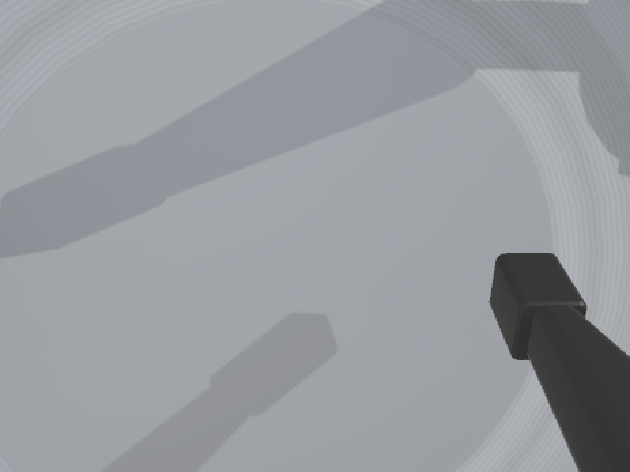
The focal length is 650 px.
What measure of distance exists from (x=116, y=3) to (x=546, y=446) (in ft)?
0.46

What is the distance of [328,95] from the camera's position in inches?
5.09

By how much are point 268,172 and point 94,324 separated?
48mm

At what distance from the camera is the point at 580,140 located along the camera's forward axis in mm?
140

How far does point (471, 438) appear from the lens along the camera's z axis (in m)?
0.16

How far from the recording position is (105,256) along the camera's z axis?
13.1 centimetres

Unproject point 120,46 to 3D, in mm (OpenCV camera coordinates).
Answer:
(-36, -35, 119)

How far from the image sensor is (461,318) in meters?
0.15

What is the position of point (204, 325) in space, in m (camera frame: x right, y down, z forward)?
(-0.023, 0.019, 0.140)

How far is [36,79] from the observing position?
0.12 m

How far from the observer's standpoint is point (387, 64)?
5.10 inches

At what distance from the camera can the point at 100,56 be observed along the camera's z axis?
11.8cm

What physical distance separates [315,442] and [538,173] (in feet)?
0.26
